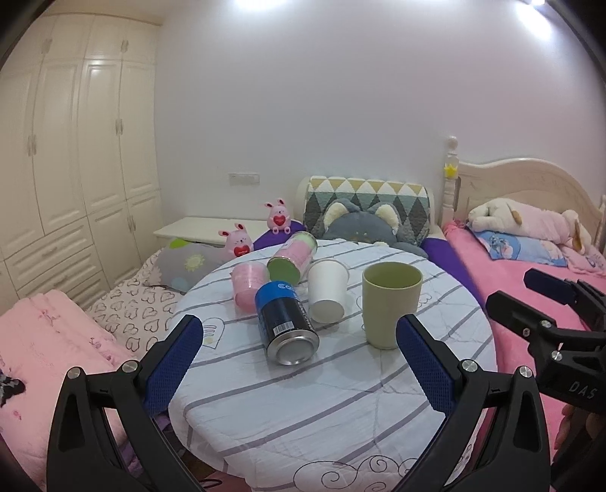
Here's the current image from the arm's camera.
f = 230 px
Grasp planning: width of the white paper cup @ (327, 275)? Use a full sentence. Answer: The width across the white paper cup @ (327, 275) works out to 5.7 centimetres.
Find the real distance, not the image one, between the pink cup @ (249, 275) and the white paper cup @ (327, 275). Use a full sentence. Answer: The pink cup @ (249, 275) and the white paper cup @ (327, 275) sit about 12.4 centimetres from each other.
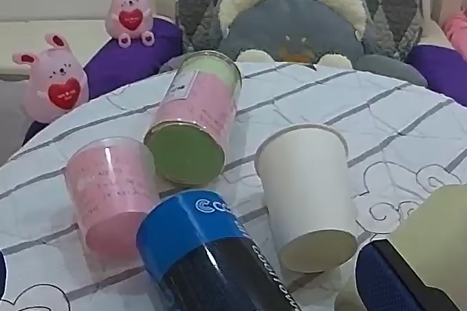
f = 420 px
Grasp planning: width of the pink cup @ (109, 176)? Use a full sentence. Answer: The width across the pink cup @ (109, 176) works out to 5.6 centimetres.
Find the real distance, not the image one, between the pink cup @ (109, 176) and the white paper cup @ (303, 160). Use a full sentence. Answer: The pink cup @ (109, 176) and the white paper cup @ (303, 160) sit about 13.1 centimetres from each other.
